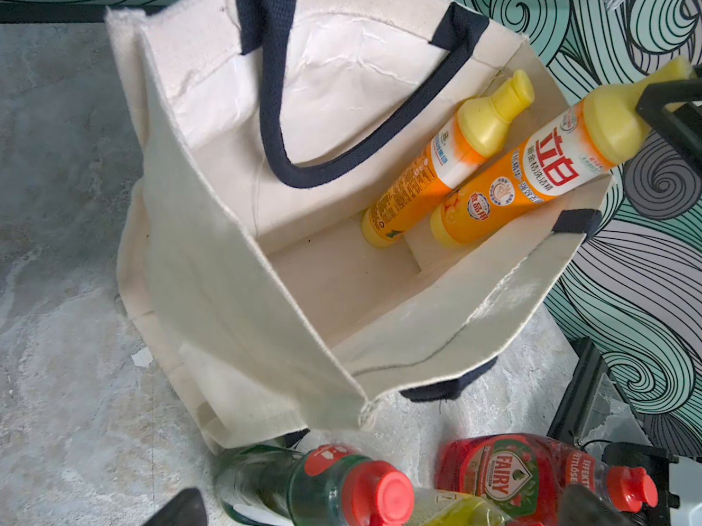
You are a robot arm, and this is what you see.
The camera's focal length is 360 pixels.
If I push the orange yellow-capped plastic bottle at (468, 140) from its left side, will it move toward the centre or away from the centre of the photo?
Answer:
away from the centre
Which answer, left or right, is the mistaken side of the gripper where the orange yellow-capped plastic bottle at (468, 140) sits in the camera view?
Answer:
left
